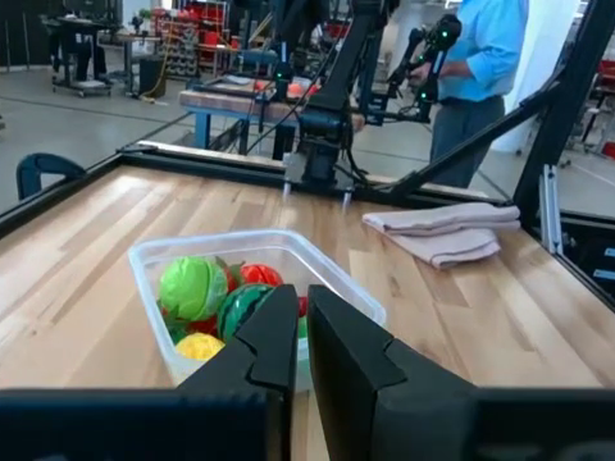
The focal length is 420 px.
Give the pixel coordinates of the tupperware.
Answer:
(300, 327)

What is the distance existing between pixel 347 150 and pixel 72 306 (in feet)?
1.830

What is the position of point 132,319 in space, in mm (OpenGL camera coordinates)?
(-160, -81, -365)

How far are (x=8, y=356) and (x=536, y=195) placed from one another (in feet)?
2.545

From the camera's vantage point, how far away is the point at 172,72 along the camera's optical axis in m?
4.652

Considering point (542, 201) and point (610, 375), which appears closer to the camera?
point (610, 375)

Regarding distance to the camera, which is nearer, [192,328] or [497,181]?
[192,328]

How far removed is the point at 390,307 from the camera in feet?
1.491

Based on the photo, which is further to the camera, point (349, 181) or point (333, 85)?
point (349, 181)

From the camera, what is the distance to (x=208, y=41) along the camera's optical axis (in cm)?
451.5

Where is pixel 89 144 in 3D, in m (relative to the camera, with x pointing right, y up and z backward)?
(-1.978, 0.784, -3.589)

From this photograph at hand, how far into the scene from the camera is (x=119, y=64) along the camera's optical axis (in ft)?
16.730

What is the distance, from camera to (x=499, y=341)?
1.413 ft

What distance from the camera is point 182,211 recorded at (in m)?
0.599

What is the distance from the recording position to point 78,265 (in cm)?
42.8

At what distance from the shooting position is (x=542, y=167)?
72.6cm

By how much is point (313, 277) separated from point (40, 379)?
0.235 metres

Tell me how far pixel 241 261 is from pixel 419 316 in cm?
19.8
